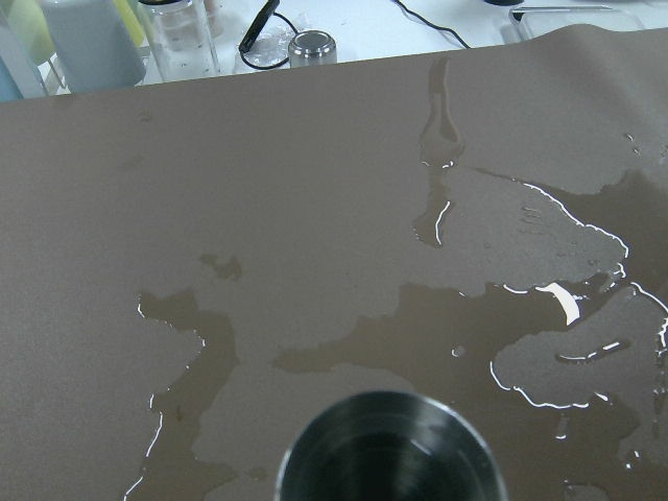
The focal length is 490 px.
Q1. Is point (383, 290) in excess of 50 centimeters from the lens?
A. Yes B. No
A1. B.

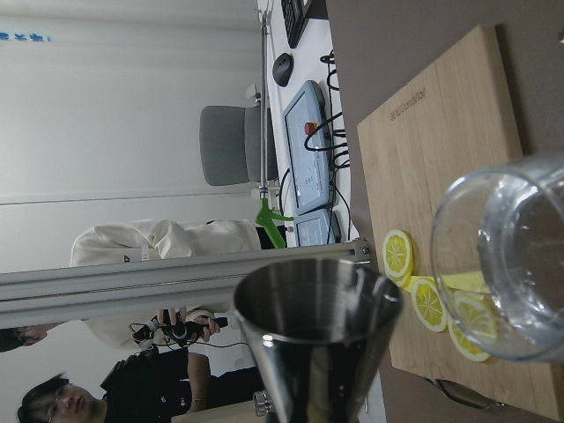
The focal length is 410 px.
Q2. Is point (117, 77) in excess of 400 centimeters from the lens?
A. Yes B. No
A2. B.

